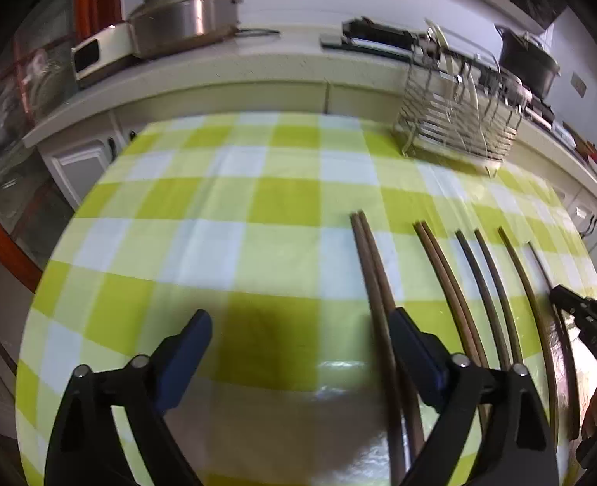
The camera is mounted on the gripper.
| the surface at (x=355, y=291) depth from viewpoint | 15.1 cm |
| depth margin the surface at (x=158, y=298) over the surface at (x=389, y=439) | 4.9 cm |
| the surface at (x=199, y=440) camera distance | 8.9 cm |
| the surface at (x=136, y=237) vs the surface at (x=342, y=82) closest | the surface at (x=136, y=237) |
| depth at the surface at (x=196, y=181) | 21.5 cm |
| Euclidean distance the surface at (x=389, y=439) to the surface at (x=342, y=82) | 35.5 cm |
